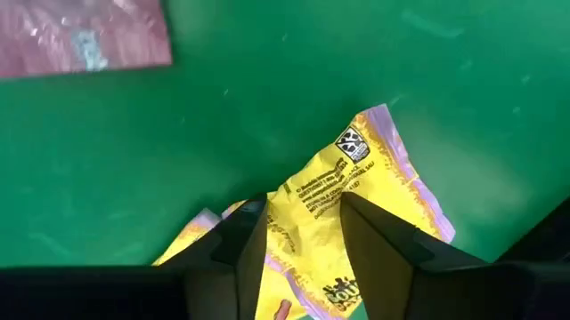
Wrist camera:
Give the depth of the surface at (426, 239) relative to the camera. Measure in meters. Close to 0.070 meters.
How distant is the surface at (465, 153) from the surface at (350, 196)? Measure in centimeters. roughly 6.4 centimeters
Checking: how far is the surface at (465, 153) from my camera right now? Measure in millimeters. About 128 millimeters.
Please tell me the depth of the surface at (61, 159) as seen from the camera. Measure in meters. The camera is 0.117 meters from the surface at (61, 159).
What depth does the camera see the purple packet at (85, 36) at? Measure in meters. It's about 0.094 meters away.
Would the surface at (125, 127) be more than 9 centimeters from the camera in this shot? yes
